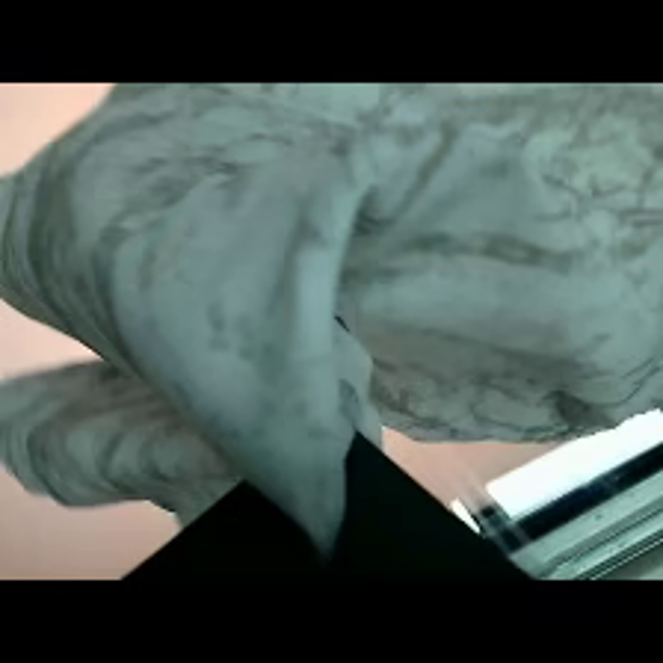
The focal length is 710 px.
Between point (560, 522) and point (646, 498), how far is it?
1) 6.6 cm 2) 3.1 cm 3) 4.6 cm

3

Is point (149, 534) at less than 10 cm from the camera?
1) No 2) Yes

1

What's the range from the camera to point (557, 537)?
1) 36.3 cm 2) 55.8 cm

1

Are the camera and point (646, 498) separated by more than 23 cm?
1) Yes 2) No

1

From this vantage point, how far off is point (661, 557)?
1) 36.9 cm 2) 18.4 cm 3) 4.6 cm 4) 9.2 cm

1

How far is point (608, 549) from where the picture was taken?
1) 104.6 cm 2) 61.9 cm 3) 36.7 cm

3

